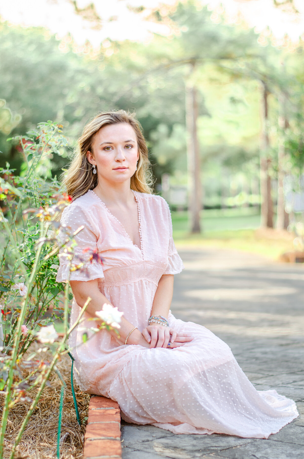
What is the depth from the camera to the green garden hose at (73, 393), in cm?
239.0
